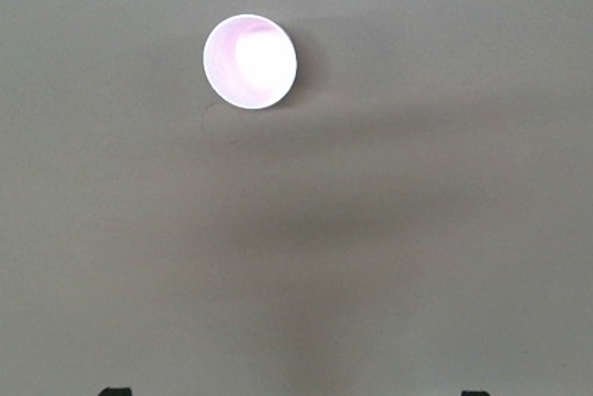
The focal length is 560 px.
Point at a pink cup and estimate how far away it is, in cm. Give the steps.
Location: (249, 52)
Edges: (203, 61), (296, 61)
Apparent size = 296 - 203 = 93 px
Real size ≈ 8.4 cm
Distance = focal length × real size / apparent size = 560 × 8.4 / 93 = 50.6 cm
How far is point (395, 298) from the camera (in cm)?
61.3
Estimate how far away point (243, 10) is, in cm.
51.1
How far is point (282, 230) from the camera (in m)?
0.588
